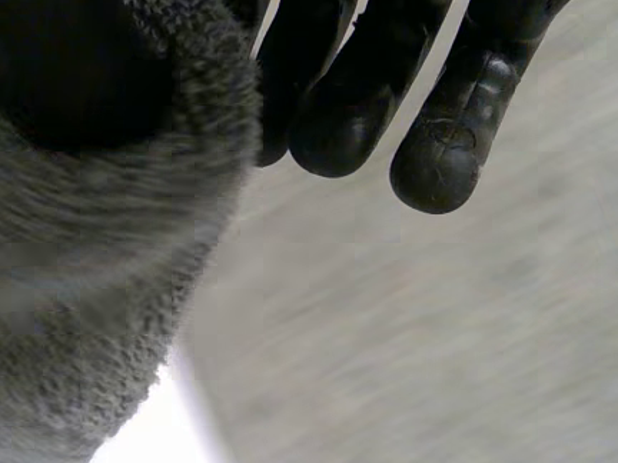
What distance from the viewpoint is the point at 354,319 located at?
2.064 ft

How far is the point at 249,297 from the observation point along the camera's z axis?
2.177 feet

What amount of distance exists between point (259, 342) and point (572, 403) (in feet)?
1.062

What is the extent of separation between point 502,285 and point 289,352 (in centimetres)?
23.9

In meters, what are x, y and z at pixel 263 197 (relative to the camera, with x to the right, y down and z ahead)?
(-0.055, -0.040, 0.674)

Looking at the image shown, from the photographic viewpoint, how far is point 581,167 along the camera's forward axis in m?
0.588

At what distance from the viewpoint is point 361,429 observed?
0.614 metres

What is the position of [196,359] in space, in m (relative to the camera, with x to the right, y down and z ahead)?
(-0.135, 0.153, 0.671)

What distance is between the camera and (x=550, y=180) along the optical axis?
1.952 ft

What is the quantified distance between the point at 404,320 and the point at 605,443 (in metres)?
0.213

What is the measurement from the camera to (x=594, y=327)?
0.569 meters

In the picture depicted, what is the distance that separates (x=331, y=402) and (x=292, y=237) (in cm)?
18.7

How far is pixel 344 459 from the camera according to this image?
0.615 metres

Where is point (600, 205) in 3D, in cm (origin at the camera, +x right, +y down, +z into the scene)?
(28.6, -2.7, 58.0)

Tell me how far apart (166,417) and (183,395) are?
49 mm

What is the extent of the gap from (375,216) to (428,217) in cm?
5.7

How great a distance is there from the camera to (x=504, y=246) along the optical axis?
0.598 meters

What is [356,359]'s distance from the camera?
2.044 ft
